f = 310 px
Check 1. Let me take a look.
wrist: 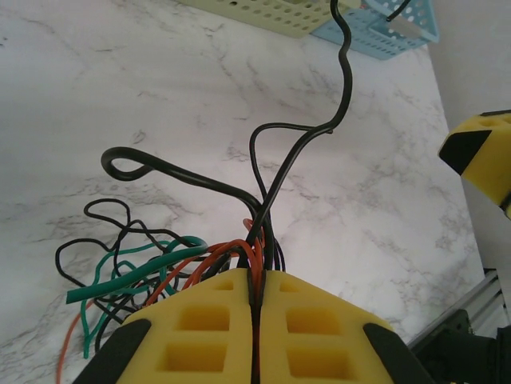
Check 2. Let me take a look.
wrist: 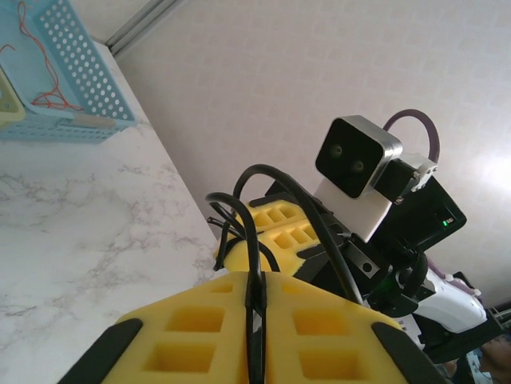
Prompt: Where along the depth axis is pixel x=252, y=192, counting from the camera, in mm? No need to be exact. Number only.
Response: 792

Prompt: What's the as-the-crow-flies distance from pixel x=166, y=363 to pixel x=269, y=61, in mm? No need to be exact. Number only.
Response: 761

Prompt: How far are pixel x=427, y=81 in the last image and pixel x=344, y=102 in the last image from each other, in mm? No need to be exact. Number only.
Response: 172

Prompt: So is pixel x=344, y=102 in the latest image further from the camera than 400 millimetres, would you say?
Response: yep

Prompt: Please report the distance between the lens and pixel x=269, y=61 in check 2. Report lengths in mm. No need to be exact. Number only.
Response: 738

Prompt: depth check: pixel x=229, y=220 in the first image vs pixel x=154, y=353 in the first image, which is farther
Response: pixel x=229, y=220 in the first image

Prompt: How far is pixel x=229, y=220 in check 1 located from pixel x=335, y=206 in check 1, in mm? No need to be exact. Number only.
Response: 151

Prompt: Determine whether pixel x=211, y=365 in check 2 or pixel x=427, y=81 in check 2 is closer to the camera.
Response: pixel x=211, y=365 in check 2

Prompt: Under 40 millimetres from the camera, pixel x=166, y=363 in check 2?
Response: nope

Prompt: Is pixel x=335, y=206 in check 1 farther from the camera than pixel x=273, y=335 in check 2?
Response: yep

